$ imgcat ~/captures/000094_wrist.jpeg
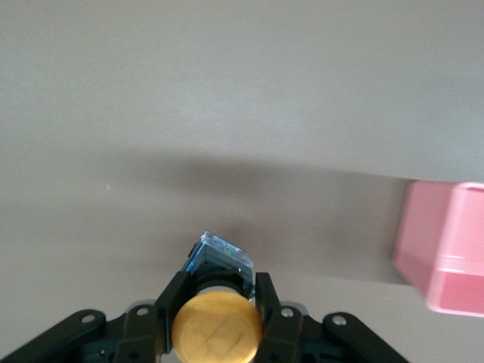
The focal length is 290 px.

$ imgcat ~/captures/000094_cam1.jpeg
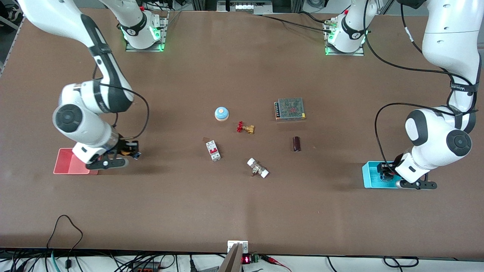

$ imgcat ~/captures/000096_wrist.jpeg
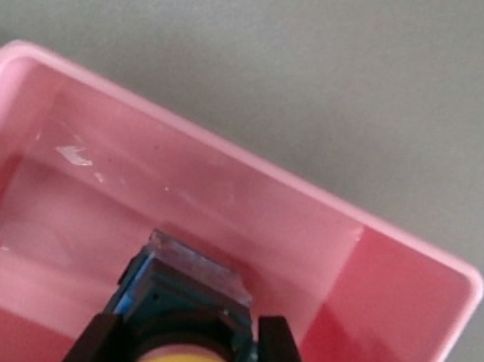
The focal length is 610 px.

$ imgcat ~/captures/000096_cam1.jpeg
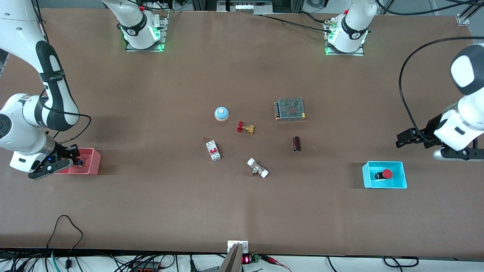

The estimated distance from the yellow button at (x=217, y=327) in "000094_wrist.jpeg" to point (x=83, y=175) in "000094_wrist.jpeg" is 0.225 metres.
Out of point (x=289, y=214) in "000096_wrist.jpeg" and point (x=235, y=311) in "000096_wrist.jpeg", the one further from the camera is point (x=289, y=214) in "000096_wrist.jpeg".
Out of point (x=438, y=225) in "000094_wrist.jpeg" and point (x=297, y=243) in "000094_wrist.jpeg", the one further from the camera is point (x=297, y=243) in "000094_wrist.jpeg".
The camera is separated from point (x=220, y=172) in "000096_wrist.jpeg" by 0.225 metres.
